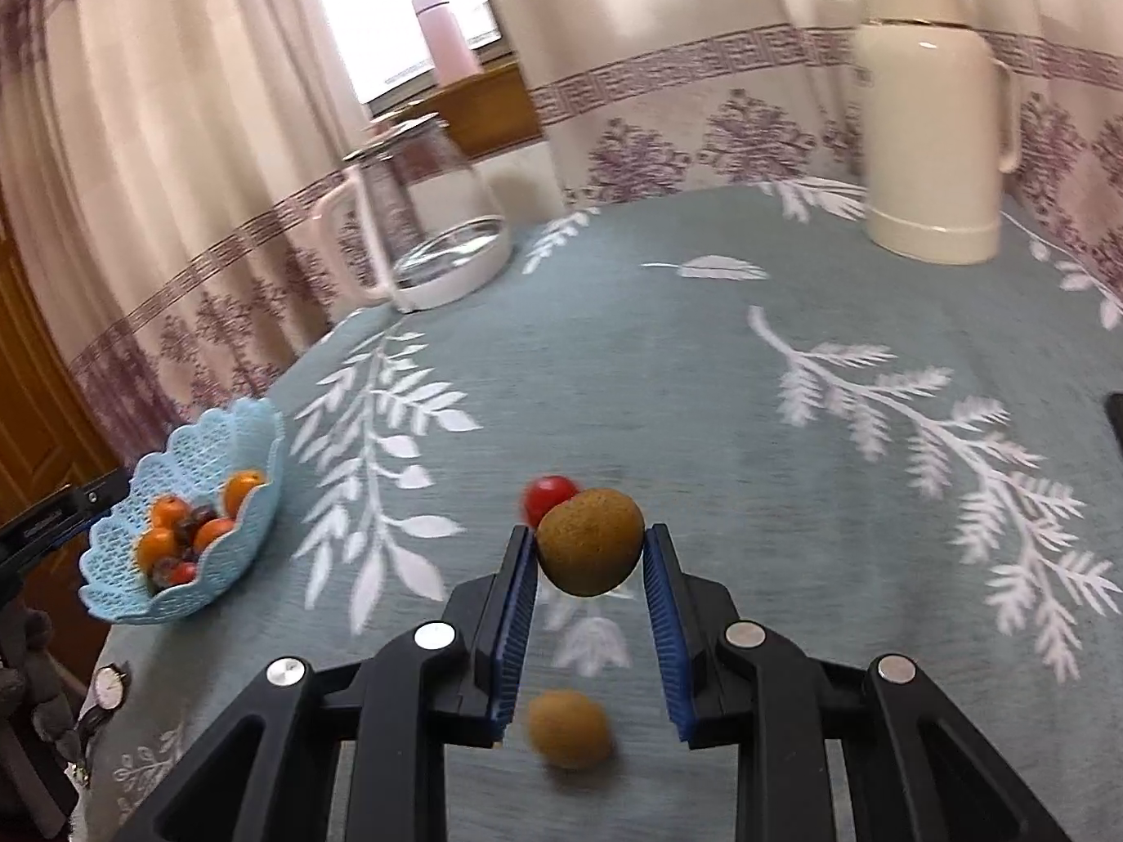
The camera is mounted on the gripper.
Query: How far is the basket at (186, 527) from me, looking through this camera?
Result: The basket at (186, 527) is at a depth of 10.5 inches.
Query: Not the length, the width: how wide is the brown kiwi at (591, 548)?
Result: The physical width of the brown kiwi at (591, 548) comes out to 1.1 inches.
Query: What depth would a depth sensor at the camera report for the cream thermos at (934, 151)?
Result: The cream thermos at (934, 151) appears at a camera distance of 10.1 inches.
